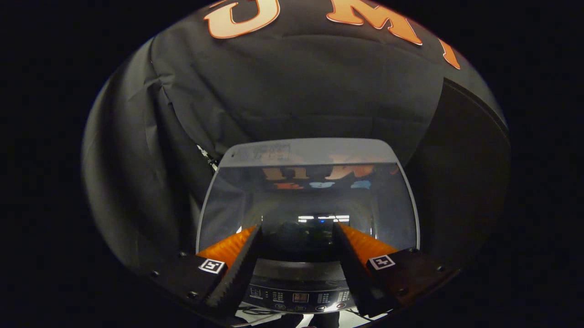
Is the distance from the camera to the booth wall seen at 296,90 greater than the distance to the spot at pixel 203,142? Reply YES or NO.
NO

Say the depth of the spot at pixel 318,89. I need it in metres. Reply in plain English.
Along the camera's viewing axis, the spot at pixel 318,89 is 0.425 meters out.

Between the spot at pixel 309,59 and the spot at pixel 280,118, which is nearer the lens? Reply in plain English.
Comparing the spot at pixel 280,118 and the spot at pixel 309,59, the smaller distance from the camera belongs to the spot at pixel 309,59.

